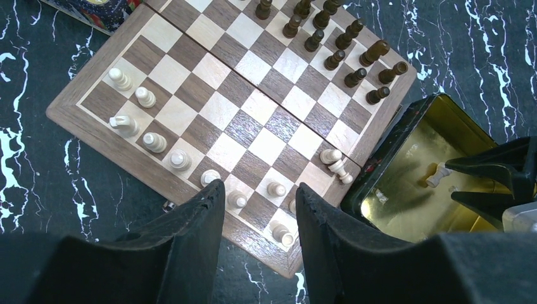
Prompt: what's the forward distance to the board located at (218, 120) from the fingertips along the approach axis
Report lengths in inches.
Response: 4.8 inches

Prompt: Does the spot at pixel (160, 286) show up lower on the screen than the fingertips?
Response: yes

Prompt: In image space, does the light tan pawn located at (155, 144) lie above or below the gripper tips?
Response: above

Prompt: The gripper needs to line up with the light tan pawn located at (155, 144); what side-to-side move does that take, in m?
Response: left 0.095 metres

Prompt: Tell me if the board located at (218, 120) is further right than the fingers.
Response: no

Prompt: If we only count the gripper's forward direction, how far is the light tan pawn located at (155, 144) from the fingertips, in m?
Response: 0.083 metres

